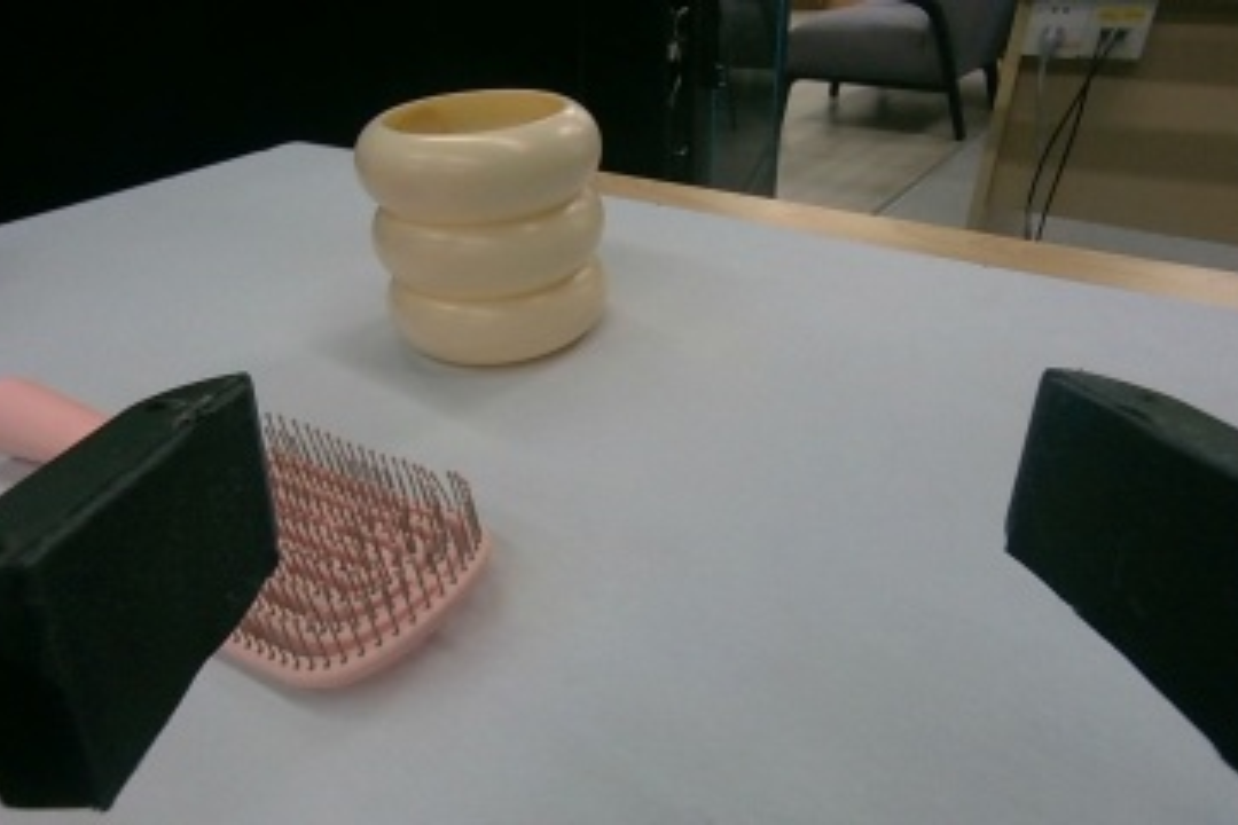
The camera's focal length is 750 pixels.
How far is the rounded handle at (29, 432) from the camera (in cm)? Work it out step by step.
Actual size ≈ 2.8 cm
Edge pixels: (21, 458), (45, 386)
Size in pixels = √((45 − 21)² + (458 − 386)²) = 76 px
Distance from the camera = focal length × actual size ÷ size in pixels = 750 × 2.8 ÷ 76 = 27.6 cm
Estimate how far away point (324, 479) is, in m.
0.26
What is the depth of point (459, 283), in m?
0.30
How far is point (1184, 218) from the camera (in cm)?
119.7
